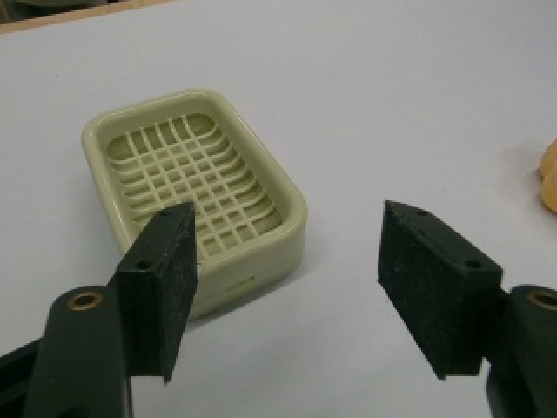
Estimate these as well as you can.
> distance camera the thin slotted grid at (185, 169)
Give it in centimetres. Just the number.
20.5
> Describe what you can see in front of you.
A pale green rectangular dish with rounded corners and a grid inside sits on a plain white surface. Two black gripper fingers reach in from the bottom of the view, and part of a rounded tan object shows at the right edge.
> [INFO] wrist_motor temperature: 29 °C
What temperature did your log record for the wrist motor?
The log recorded a wrist motor temperature of 29 °C.
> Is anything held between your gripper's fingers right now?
No, your gripper is open and there is nothing between its fingers.
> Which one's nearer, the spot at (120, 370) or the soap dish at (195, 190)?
spot at (120, 370)
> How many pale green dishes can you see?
Just one.
